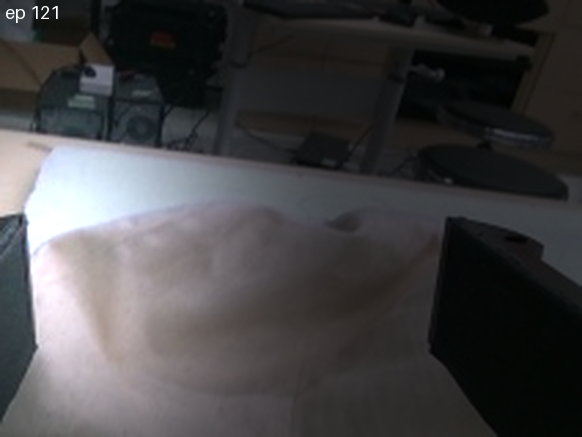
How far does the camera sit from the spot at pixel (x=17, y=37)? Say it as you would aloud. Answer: Eight feet.
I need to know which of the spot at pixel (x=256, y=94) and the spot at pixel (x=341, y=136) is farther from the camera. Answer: The spot at pixel (x=341, y=136).
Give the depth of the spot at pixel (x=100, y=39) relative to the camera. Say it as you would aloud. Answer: Nine feet.
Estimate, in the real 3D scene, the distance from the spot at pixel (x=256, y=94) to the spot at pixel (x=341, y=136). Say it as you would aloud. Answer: Three feet.
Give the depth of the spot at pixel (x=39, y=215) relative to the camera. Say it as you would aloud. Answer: One foot.
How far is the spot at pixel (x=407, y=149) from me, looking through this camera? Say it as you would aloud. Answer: Nine feet.
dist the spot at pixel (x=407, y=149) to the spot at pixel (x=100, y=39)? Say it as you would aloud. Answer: Five feet.
